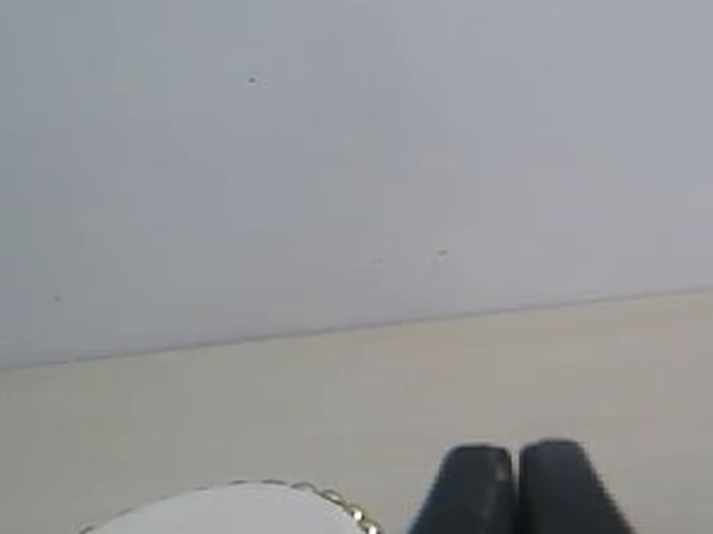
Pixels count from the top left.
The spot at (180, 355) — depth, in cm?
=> Somewhere near 73.2 centimeters.
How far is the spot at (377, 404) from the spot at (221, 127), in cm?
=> Estimated: 17.2 centimeters.
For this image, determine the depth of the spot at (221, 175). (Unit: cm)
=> It's about 67.3 centimeters away.
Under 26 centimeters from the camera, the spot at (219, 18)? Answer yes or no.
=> no
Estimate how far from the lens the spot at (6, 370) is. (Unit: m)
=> 0.748 meters, roughly.
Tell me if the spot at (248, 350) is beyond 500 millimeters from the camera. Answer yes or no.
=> yes
